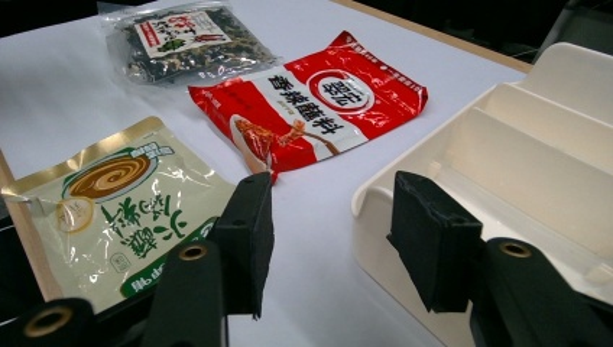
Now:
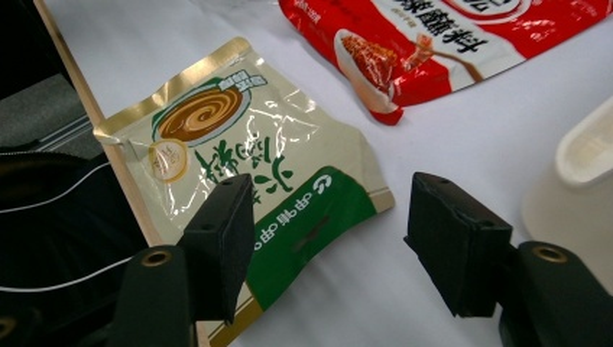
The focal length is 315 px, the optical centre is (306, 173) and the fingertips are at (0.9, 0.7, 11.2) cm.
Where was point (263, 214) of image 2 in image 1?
[157, 257]
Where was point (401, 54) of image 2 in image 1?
[277, 133]
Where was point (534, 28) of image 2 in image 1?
[375, 118]
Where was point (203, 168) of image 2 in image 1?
[107, 221]
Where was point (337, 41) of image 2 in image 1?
[232, 122]
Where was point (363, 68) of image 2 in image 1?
[249, 143]
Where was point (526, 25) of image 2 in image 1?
[370, 116]
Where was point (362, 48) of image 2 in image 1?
[248, 128]
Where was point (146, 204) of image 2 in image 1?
[47, 255]
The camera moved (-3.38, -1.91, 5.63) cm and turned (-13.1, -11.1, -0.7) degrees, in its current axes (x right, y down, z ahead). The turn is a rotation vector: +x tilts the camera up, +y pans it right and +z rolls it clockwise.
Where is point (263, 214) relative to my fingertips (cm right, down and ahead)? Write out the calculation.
In image 1: (157, 257)
Lens distortion: small
With the camera's turn undone = (157, 257) rotated by (13.1, 11.1, 0.7) degrees = (229, 179)
Disparity in y = 179 − 214 = -35 px
Pixels from centre = 179 − 173 = 6 px
Depth = (focal length × move down − pixels from centre × move ahead) / disparity = (315 × (-1.91) − 6 × 5.63) / (-35) = (-601.65 − 33.78) / (-35) = -635.43 / (-35) = 18.2 cm
Right of the camera = (x − centre x) × depth / focal length = (263 − 306) × 18.2 / 315 = -2.5 cm
Down from the camera = (y − centre y) × depth / focal length = (214 − 173) × 18.2 / 315 = 2.4 cm
Offset = (right, down, depth) − fingertips = (-2.5, 2.4, 18.2) − (0.9, 0.7, 11.2) = (-3.4, 1.7, 7.0) cm
Would the fingertips close on that exact spot? no
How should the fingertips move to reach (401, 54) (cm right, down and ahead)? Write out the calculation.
In image 1: (277, 133)
Lens distortion: small
With the camera's turn undone = (277, 133) rotated by (13.1, 11.1, 0.7) degrees = (340, 56)
Disparity in x = 340 − 401 = -61 px
Pixels from centre = 340 − 306 = 34 px
Depth = (focal length × move right − pixels from centre × move ahead) / disparity = (315 × (-3.38) − 34 × 5.63) / (-61) = (-1064.7 − 191.42) / (-61) = -1256.12 / (-61) = 20.6 cm
Right of the camera = (x − centre x) × depth / focal length = (401 − 306) × 20.6 / 315 = 6.2 cm
Down from the camera = (y − centre y) × depth / focal length = (54 − 173) × 20.6 / 315 = -7.8 cm
Offset = (right, down, depth) − fingertips = (6.2, -7.8, 20.6) − (0.9, 0.7, 11.2) = (5.3, -8.5, 9.4) cm
Would the fingertips close on that exact spot? no
